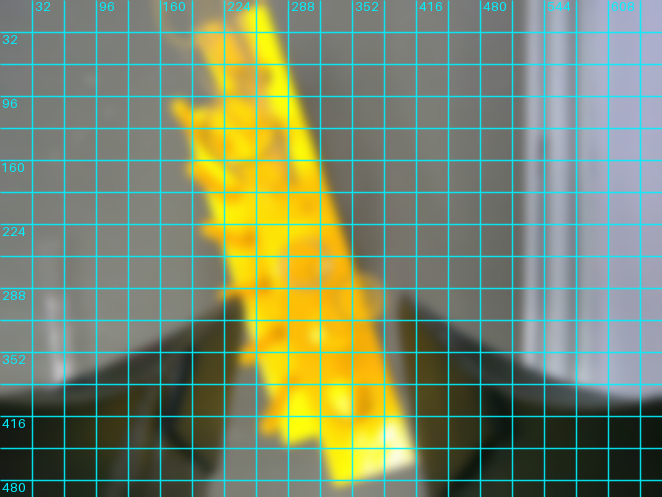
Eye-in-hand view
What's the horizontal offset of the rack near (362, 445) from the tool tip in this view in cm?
right by 1.8
